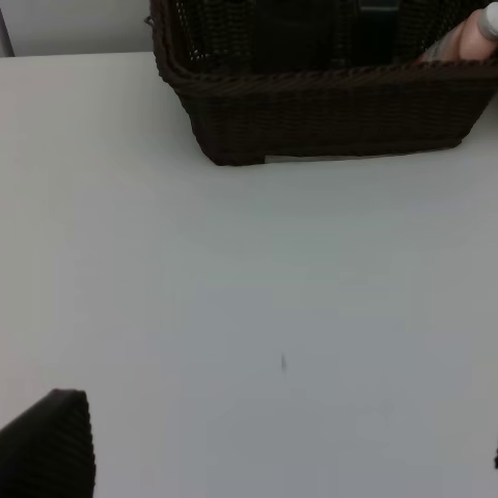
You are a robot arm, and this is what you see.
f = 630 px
Question: teleop check: sideways distance from claw to the brown basket at (335, 109)? A rough figure will do.
Answer: right 4 cm

Question: For this image, determine the depth of the brown basket at (335, 109). A rough figure will do.
Answer: 49 cm

